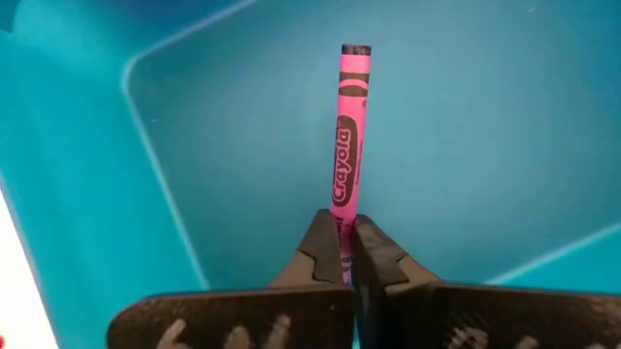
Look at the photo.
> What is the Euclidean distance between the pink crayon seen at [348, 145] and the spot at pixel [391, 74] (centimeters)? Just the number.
8.0
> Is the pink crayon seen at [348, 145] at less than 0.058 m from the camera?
No
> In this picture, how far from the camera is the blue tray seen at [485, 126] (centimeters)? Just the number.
15.0
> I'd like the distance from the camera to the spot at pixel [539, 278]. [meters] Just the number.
0.146
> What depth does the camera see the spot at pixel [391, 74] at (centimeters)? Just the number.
15.7
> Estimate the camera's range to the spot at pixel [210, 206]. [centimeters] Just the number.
15.8
